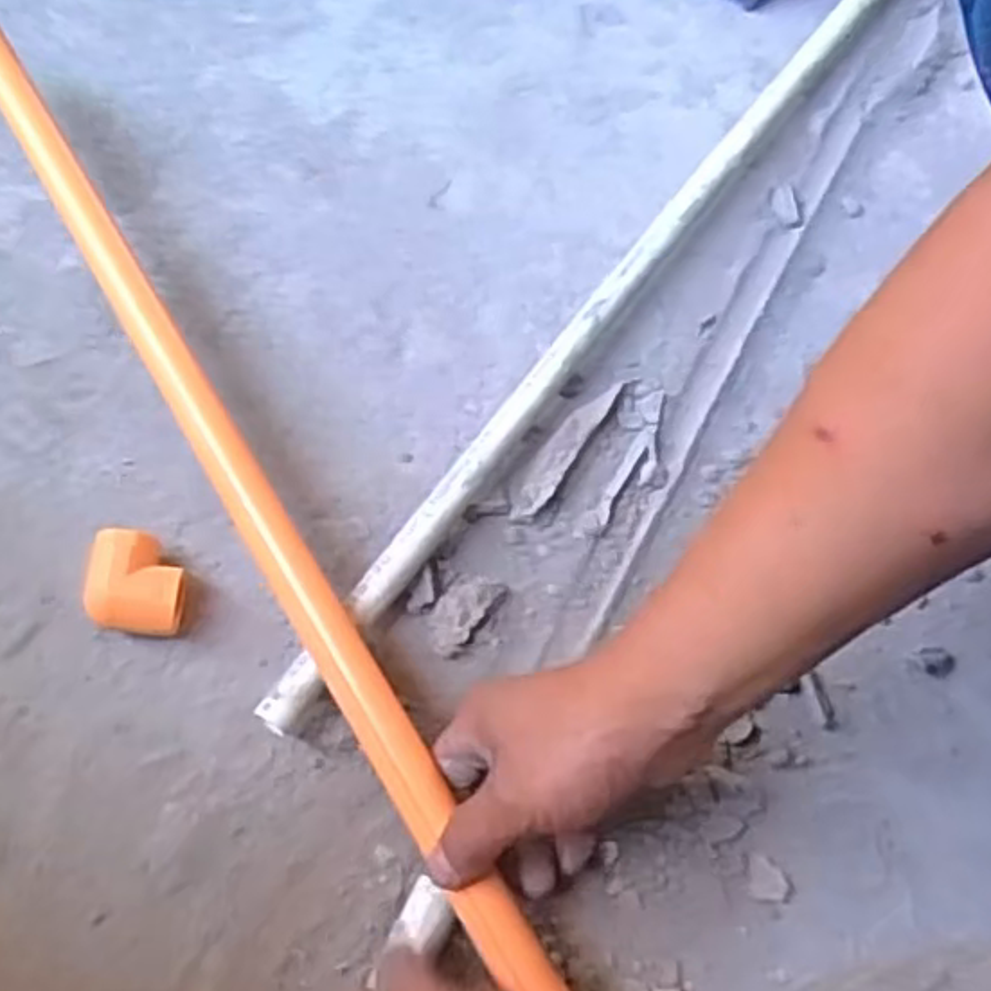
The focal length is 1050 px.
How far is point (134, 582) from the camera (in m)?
0.538
